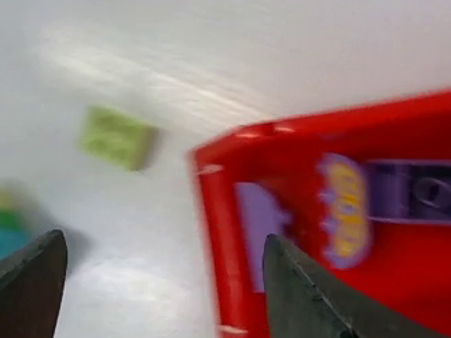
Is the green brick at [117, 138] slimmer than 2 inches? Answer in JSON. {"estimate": true}
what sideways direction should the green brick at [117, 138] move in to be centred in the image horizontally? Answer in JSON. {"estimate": "right"}
